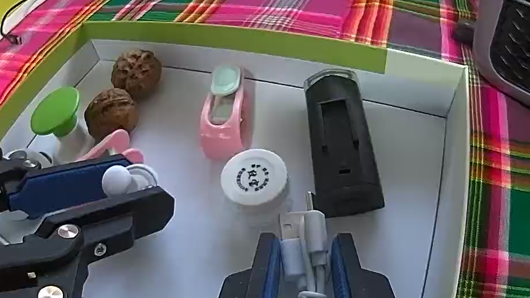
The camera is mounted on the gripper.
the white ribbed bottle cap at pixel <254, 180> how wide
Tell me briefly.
Maybe 27 mm.
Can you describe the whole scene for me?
A shallow white box with a green edge sits on a colorful plaid cloth and holds an assortment of small items, including two walnuts, a pink gadget, a white-capped container and a black plastic object. Dark robotic gripper parts reach in from the left and the bottom. The gripper at the bottom has a white connector with a cable between its blue-lined fingers.
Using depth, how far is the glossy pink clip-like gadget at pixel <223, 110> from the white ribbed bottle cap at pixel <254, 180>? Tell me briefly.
41 mm
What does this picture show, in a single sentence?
It shows robotic grippers working over a white box of small assorted objects on a plaid cloth.
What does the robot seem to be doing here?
It seems to be handling small items in the box, with a white cable connector between one gripper's fingers.
